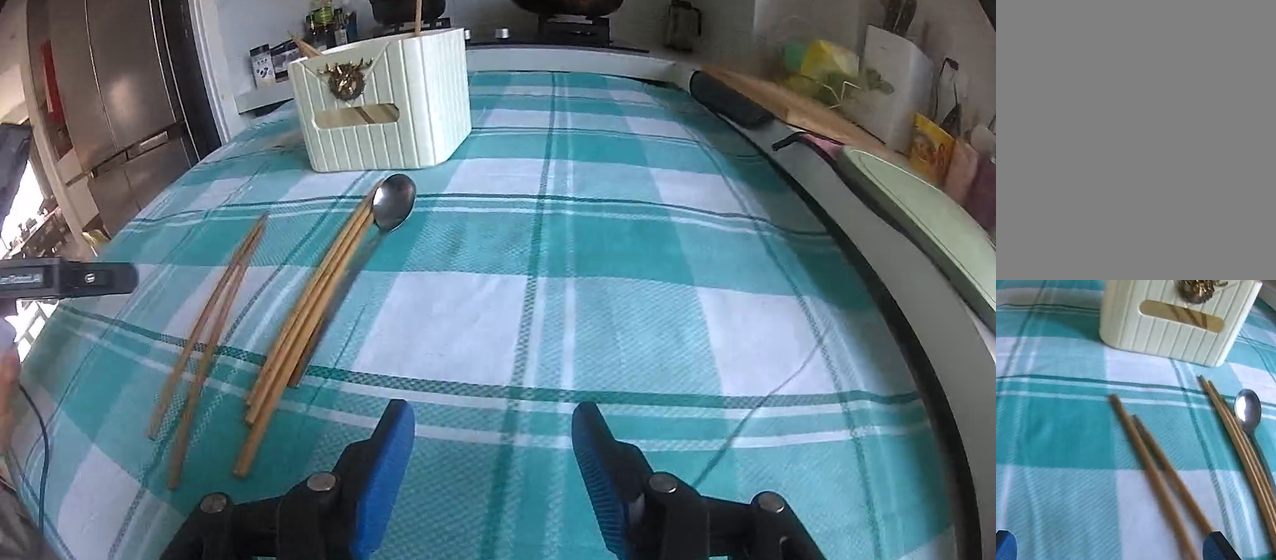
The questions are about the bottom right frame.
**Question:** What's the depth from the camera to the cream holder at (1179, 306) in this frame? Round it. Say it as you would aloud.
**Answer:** Ten inches

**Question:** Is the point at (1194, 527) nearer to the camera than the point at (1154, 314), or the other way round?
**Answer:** The point at (1194, 527)

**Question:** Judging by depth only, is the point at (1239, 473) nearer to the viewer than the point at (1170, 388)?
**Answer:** Yes

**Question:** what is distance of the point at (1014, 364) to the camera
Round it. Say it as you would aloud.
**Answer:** Ten inches

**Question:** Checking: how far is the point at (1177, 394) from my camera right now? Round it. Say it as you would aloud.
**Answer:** Ten inches

